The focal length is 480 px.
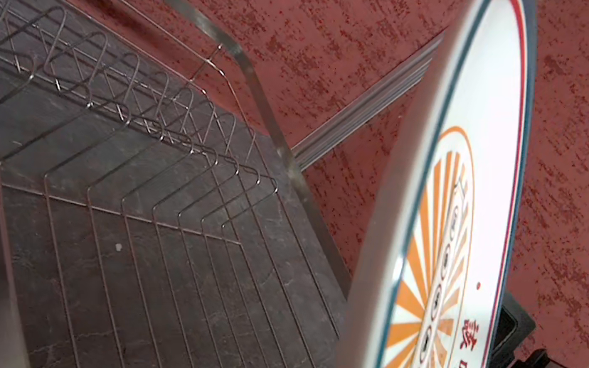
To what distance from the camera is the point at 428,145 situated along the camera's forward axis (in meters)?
0.078

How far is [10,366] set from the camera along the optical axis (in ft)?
0.494

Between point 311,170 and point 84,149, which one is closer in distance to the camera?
point 84,149

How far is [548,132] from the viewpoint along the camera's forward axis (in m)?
0.733

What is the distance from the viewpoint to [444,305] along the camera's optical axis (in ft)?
0.572

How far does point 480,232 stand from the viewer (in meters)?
0.189

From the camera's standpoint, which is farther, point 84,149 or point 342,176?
point 342,176

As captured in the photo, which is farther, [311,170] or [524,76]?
[311,170]

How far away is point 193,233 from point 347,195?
45.7cm

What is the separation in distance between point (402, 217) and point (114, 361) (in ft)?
0.975

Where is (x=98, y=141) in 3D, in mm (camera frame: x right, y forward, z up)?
(-168, 431, 33)

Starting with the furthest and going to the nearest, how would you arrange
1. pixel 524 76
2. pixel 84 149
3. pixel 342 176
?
pixel 342 176
pixel 84 149
pixel 524 76

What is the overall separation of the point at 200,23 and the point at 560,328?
23.79 inches

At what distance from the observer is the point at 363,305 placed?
71 mm

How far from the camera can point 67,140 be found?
405 mm

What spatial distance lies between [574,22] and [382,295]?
0.854m

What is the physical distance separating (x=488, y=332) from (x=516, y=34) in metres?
0.125

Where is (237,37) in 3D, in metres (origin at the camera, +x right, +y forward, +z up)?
(-0.075, 0.679, 0.187)

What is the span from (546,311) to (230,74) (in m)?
0.566

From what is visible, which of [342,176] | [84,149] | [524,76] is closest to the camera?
[524,76]

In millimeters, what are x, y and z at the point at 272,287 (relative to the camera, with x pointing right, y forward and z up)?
(-23, 549, -112)

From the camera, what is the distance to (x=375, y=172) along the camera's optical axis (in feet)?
2.853

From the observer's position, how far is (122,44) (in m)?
0.578
